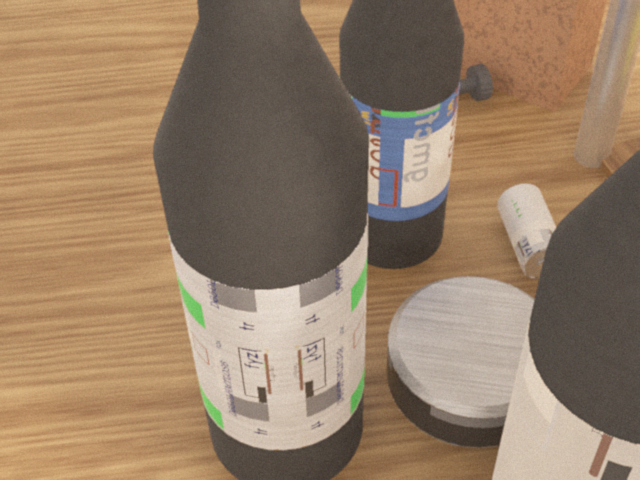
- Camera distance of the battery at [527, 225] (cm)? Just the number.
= 52.2
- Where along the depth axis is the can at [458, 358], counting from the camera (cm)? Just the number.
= 45.1
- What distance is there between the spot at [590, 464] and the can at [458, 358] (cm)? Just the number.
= 14.7
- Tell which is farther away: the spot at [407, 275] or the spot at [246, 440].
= spot at [407, 275]
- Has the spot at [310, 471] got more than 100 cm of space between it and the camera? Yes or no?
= no
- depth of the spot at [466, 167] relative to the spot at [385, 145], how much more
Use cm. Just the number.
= 12.3
